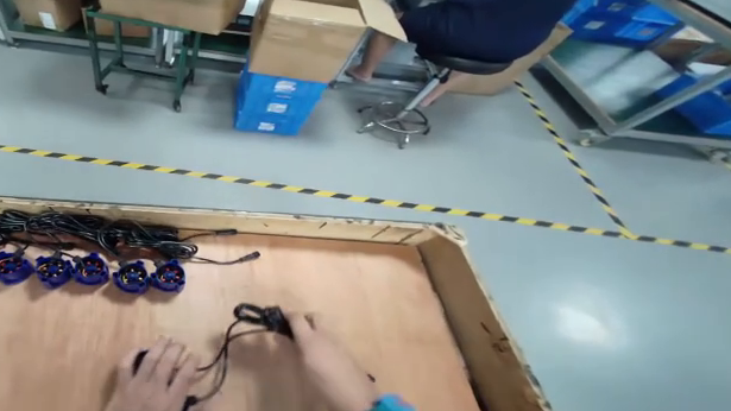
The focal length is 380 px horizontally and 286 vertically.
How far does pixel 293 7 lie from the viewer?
1.418 meters

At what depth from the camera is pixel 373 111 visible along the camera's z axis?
2432 mm

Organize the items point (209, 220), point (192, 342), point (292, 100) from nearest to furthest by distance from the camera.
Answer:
point (192, 342) → point (209, 220) → point (292, 100)

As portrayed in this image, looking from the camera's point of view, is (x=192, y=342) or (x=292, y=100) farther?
(x=292, y=100)

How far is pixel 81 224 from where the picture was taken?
1.452 ft

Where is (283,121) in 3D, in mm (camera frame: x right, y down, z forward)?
(-380, -578, 1975)

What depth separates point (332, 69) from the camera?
168.2 cm

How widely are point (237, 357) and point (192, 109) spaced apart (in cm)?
178.1

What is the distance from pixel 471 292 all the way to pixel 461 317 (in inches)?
2.28

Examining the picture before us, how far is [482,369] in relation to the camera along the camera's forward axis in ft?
2.184

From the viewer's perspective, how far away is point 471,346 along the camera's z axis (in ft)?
2.242

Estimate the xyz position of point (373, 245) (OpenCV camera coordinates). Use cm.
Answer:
(0.8, 9.0, 72.8)

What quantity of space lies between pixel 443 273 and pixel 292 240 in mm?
240

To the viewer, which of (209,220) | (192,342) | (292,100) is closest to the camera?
(192,342)

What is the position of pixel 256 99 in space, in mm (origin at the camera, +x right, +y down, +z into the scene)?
(-455, -657, 1716)

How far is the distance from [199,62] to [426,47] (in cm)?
109.8

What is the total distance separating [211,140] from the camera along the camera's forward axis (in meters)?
1.809

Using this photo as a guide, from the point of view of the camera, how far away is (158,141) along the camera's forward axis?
67.31 inches

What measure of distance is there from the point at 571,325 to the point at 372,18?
1.788 meters

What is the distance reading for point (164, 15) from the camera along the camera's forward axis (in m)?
1.201

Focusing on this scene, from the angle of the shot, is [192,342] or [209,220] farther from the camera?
[209,220]

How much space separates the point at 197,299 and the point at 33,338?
0.229m
